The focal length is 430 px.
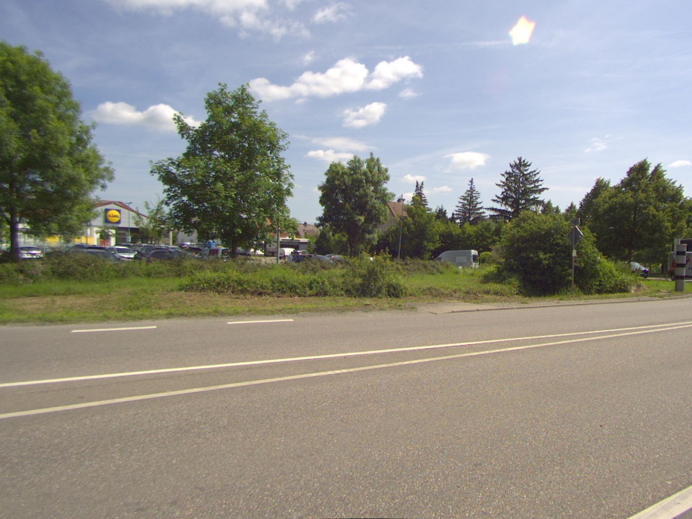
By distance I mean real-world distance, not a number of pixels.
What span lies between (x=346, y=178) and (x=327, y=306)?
1718cm

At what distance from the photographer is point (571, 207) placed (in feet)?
163

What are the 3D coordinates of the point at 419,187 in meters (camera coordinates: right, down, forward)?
(13.29, -12.41, 75.73)

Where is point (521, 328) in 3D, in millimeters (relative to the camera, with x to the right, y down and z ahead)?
(3881, 1468, 9179)

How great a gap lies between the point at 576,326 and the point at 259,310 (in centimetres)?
781

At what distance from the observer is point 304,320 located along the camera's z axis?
1000cm

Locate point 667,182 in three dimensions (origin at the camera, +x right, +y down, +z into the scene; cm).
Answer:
(2751, -636, 3500)

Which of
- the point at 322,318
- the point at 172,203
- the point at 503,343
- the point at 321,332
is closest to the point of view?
the point at 503,343

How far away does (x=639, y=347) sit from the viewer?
7.26 m

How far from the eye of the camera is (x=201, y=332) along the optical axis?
8.48m

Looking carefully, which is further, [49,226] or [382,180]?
[382,180]

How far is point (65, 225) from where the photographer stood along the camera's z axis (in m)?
16.4

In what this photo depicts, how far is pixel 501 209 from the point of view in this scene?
2656 inches

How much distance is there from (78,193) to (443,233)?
44077mm

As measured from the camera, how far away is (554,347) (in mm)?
7106

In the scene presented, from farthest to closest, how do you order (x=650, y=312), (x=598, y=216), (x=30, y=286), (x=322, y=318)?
(x=598, y=216), (x=30, y=286), (x=650, y=312), (x=322, y=318)

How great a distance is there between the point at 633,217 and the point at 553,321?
30.3 m

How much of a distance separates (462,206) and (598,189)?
35.8 meters

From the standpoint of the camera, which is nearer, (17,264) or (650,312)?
(650,312)

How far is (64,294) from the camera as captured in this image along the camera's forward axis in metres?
13.1

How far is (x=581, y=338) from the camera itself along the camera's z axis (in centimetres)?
800

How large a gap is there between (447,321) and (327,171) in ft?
72.3

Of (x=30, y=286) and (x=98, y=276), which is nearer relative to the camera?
(x=30, y=286)
